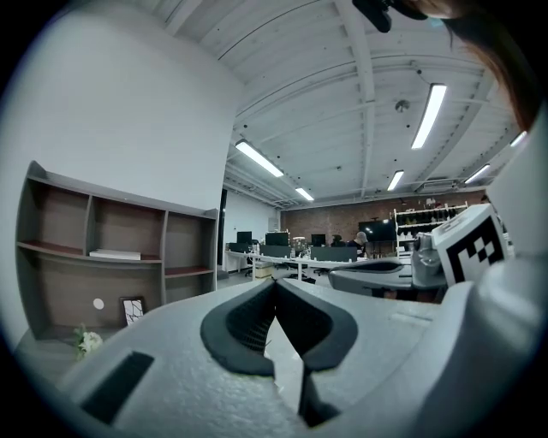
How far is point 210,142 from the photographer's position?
770mm

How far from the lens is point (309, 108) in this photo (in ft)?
4.89

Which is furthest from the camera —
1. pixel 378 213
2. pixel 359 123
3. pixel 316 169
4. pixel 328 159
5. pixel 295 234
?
pixel 295 234

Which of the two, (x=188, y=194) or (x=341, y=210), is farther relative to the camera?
(x=341, y=210)

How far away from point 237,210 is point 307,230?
2950mm

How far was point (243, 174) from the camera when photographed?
3.18 m

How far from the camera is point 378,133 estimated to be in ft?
5.66

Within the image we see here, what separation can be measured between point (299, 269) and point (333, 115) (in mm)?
2625

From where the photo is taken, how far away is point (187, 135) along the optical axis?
62.8 centimetres

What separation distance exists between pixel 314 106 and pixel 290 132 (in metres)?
0.62

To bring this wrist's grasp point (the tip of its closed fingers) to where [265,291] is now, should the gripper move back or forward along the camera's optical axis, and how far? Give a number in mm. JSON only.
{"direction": "back", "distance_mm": 19}

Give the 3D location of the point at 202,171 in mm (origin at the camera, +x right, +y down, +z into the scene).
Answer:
(-453, -282, 725)

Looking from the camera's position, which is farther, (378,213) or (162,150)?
(378,213)

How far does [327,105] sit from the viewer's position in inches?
55.28

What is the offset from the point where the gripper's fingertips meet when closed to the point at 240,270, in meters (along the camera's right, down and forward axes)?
(-1.204, 1.832, 4.079)

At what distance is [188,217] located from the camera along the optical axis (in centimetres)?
62.0

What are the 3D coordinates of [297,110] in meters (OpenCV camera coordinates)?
(0.330, -1.536, 1.551)

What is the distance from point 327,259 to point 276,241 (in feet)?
3.83

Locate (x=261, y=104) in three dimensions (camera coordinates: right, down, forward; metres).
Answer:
(-0.183, -1.550, 1.455)

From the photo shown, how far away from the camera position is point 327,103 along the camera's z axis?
136.4 cm

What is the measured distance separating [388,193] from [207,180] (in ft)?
18.65

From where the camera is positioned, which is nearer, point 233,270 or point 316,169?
point 316,169

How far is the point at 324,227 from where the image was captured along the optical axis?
5008mm

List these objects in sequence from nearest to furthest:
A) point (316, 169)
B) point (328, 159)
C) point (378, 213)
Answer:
point (328, 159)
point (316, 169)
point (378, 213)

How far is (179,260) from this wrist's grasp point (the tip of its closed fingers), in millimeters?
723

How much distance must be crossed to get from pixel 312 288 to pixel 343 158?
3.27 metres

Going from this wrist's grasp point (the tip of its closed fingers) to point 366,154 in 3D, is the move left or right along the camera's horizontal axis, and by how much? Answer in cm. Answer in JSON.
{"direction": "right", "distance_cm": 182.1}
